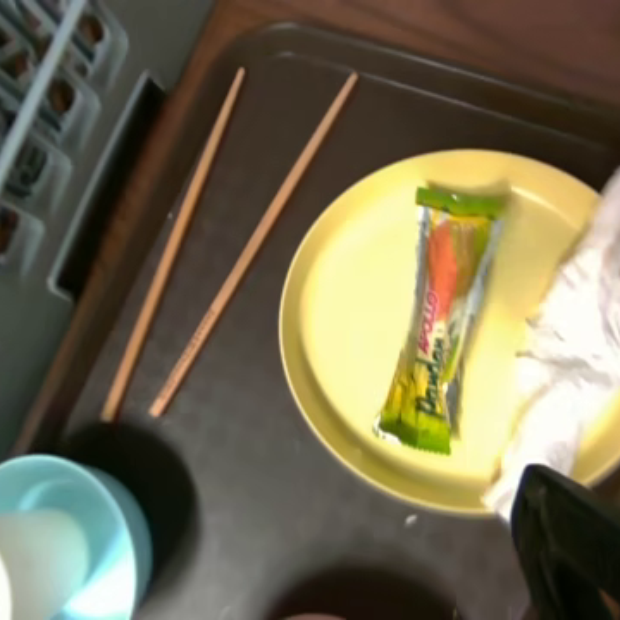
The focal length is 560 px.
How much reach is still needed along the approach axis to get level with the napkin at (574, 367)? ~15.8 cm
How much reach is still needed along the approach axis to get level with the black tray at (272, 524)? ~16.3 cm
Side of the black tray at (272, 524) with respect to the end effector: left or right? right
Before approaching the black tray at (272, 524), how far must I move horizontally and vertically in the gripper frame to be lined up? 2.3 cm to the right; 16.9 cm down
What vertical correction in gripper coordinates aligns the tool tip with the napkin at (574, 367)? 6.4 cm down
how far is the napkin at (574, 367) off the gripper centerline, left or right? 16.2 cm to the right
